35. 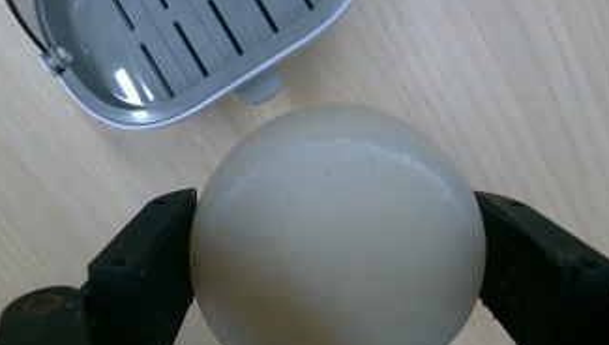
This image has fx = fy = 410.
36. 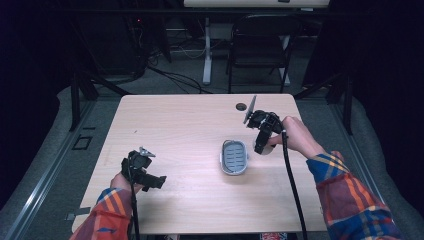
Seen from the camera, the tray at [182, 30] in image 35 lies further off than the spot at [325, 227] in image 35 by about 4.0 inches.
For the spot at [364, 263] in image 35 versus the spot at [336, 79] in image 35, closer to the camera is the spot at [364, 263] in image 35.
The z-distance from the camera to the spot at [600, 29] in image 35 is 8.4 inches.
